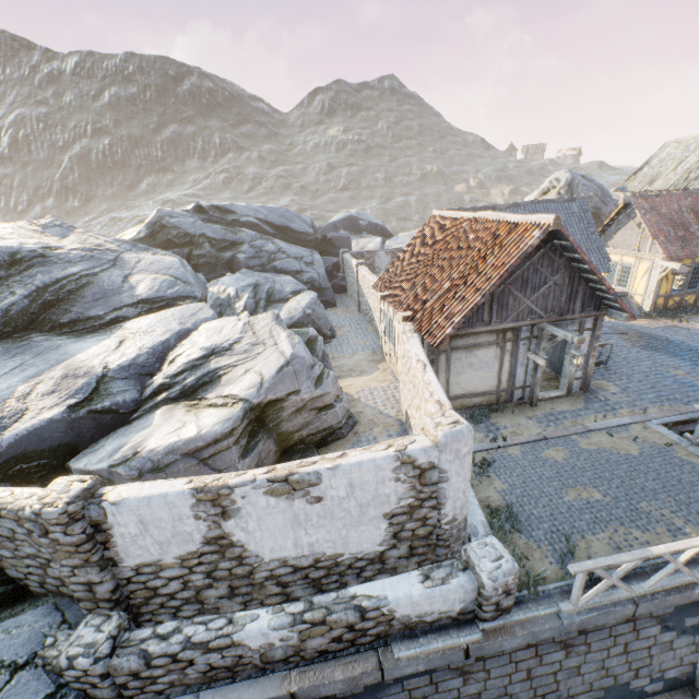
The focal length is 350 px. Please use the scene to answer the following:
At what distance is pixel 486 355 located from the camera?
10922mm

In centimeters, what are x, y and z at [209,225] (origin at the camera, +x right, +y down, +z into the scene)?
(-941, -831, 2344)

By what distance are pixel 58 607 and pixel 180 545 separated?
251 centimetres

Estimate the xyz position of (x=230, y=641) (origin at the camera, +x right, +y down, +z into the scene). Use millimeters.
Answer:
(-1791, 4415, 5281)

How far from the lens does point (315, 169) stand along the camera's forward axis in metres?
77.5

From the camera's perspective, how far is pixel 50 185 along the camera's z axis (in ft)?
221

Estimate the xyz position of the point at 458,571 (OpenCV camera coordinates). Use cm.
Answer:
(182, 372, 584)

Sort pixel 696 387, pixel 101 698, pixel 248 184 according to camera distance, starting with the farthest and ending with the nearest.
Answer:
pixel 248 184 > pixel 696 387 > pixel 101 698

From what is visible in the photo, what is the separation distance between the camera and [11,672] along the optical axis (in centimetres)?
494

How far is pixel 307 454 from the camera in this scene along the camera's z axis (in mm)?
10125

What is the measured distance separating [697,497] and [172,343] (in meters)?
14.7

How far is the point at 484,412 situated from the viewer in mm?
11539

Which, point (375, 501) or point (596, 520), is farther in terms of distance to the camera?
point (596, 520)

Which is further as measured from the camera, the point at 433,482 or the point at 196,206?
the point at 196,206

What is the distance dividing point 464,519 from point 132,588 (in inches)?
229

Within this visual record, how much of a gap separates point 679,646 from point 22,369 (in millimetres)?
17019

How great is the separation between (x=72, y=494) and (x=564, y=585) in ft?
27.3

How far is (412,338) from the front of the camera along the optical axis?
33.5ft

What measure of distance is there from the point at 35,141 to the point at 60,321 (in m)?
88.3

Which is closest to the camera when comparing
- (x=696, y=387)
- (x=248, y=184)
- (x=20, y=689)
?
(x=20, y=689)

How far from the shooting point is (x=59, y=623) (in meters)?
5.68

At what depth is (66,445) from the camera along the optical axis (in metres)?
8.49

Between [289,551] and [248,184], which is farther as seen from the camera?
[248,184]
